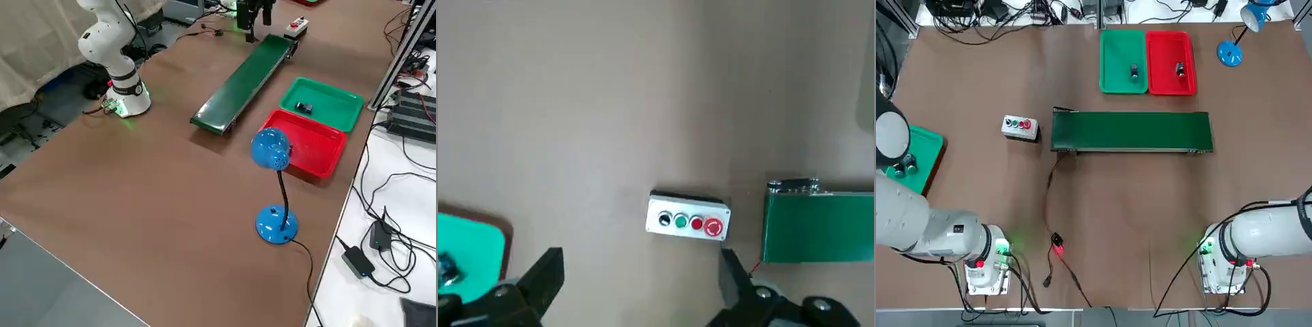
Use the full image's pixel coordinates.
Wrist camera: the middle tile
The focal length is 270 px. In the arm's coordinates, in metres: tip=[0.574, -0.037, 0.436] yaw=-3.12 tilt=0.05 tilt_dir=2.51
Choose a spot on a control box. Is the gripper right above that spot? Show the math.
Control box: pixel (687, 219)
Spot straight below the gripper: (649, 159)
Error right in the picture: about 0.078 m
Error up in the picture: about -0.116 m
Picture right, in the arm's axes = (cos(yaw), sin(yaw)) = (cos(-3.12), sin(-3.12)) = (-1.000, -0.022)
Picture up, in the arm's axes = (-sin(yaw), cos(yaw)) = (0.022, -1.000)
Move = error right * picture right + error up * picture up = 0.078 * (-1.000, -0.022) + (-0.116) * (0.022, -1.000) = (-0.081, 0.114) m
New position = tip + move = (0.574, -0.037) + (-0.081, 0.114) = (0.493, 0.077) m
Distance to move = sqrt((-0.081)^2 + 0.114^2) = 0.140 m
Lined up (within 0.02 m)? 0.140 >= 0.02, so no
